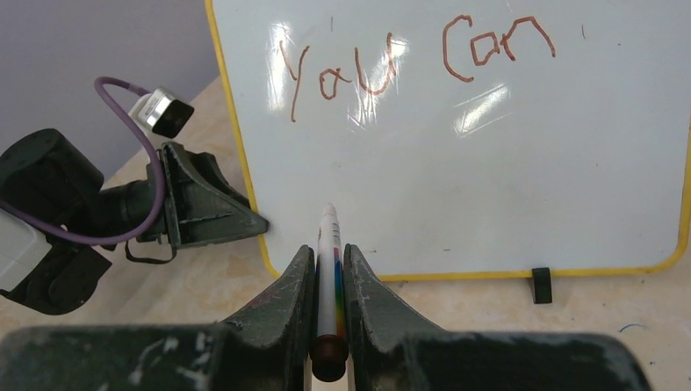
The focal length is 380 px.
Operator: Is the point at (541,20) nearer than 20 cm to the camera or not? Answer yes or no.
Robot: no
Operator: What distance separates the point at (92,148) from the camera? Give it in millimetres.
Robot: 619 mm
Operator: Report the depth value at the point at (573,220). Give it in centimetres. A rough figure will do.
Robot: 30 cm
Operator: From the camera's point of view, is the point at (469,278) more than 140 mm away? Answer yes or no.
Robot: yes
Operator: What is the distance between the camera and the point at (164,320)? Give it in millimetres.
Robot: 415 mm
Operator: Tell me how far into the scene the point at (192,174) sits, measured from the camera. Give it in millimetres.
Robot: 353 mm
